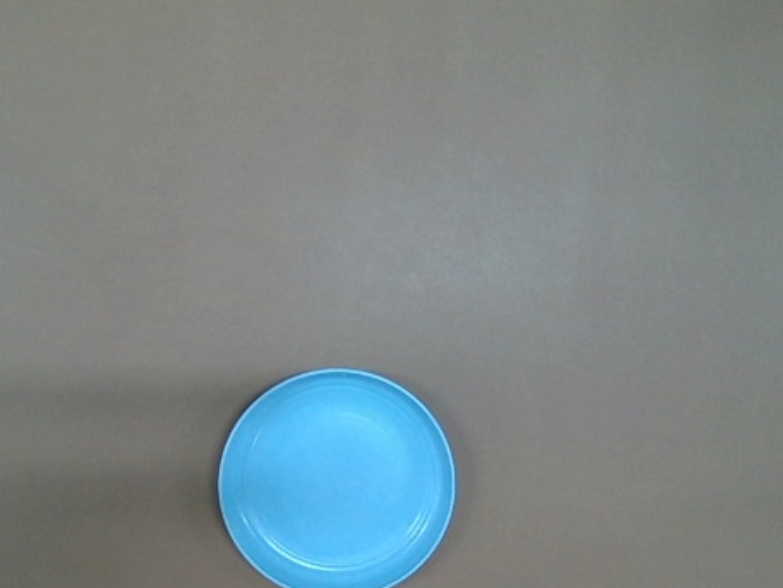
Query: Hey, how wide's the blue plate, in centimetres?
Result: 19.7 cm.
